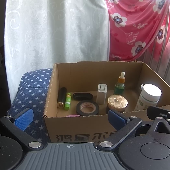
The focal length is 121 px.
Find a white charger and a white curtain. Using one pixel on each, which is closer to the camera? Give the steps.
White charger: pixel (101, 91), depth ≈ 34.0 cm
White curtain: pixel (54, 23), depth ≈ 83.7 cm
Comparison: 34.0 < 83.7
Closer: white charger
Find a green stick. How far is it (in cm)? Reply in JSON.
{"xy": [67, 98], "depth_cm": 36.5}
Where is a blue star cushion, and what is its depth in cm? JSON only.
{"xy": [31, 91], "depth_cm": 43.1}
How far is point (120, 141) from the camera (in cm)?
6.1
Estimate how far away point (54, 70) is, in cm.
32.6
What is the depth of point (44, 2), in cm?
48.9
